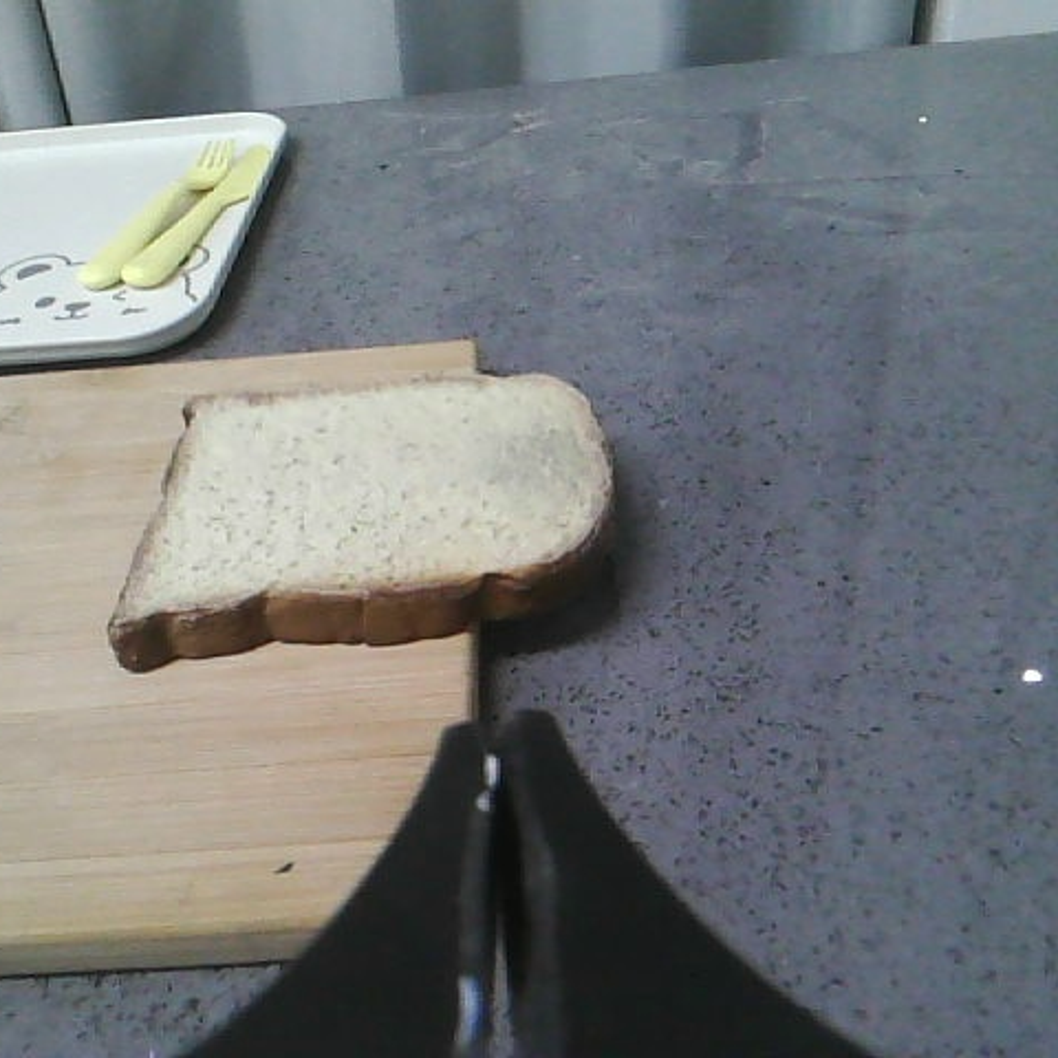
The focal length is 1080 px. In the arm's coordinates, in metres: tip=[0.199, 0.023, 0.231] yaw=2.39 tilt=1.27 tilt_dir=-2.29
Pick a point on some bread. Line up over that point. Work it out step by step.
Bread: pixel (395, 512)
Spot straight below the gripper: below the picture
Error right in the picture ≈ -0.042 m
Error up in the picture ≈ 0.173 m
Picture right, in the arm's axes = (cos(yaw), sin(yaw)) = (cos(2.39), sin(2.39)) = (-0.731, 0.683)
Picture up, in the arm's axes = (-sin(yaw), cos(yaw)) = (-0.683, -0.731)
Move = error right × picture right + error up × picture up = -0.042 × (-0.731, 0.683) + 0.173 × (-0.683, -0.731) = (-0.087, -0.155) m
New position = tip + move = (0.199, 0.023) + (-0.087, -0.155) = (0.112, -0.132) m
Length of the move = √((-0.087)² + (-0.155)²) = 0.178 m
Lined up before the move (within 0.02 m)? 0.178 ≥ 0.02, so no
